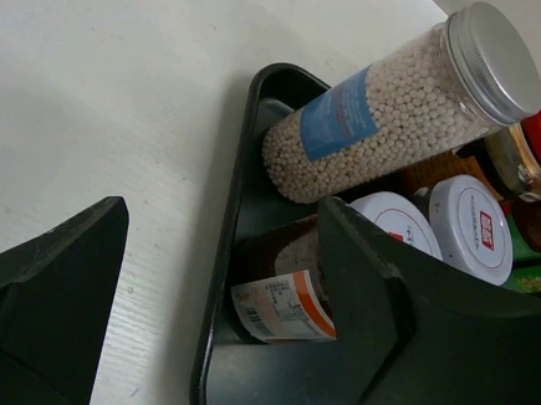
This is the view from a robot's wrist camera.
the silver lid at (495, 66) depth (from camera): 20 centimetres.
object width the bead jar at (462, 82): 5 centimetres.
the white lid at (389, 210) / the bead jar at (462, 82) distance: 6 centimetres.
